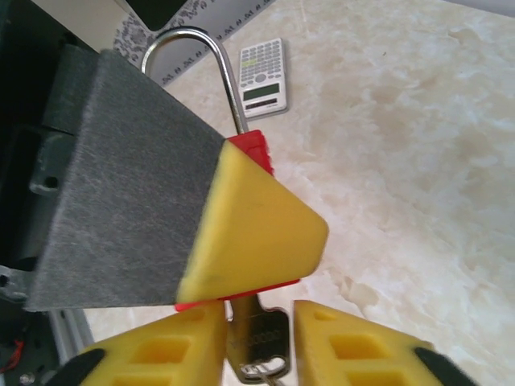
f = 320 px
The alignment correction needed for the key at [257, 334] in the gripper's own frame is 0.001 m to the left and 0.006 m down.
